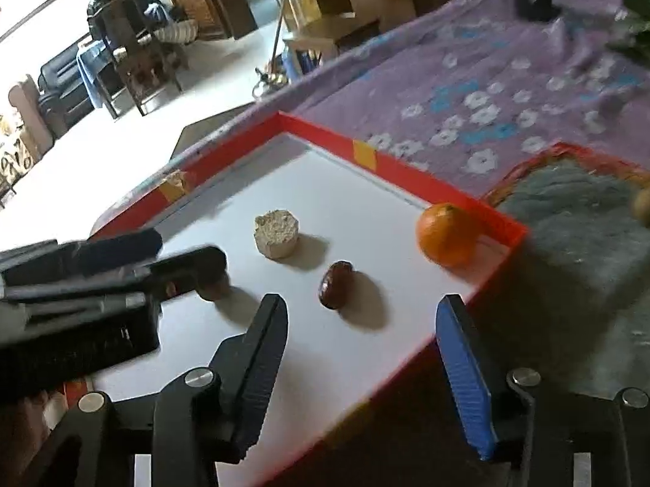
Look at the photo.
Prompt: How wide is the pale yellow chunk from the gripper's point of view, in m?
Response: 0.029

Prompt: What distance is the red date from the camera at, in m?
Response: 0.198

Prompt: How much distance separates the camera from the pale yellow chunk, in m?
Response: 0.233

